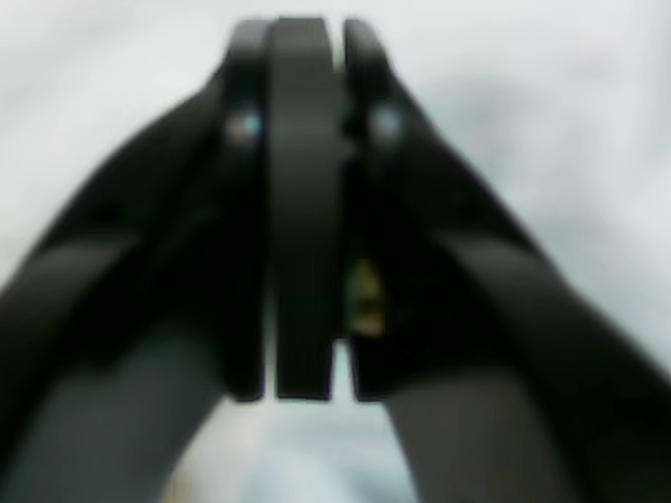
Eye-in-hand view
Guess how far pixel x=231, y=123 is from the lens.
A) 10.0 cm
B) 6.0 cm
A
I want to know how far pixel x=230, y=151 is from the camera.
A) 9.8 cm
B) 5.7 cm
A
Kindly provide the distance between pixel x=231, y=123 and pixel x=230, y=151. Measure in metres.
0.004 m.
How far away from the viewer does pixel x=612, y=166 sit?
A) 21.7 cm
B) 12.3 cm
A
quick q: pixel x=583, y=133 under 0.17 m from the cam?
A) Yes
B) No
B
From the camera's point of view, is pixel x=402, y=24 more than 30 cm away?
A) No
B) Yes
A
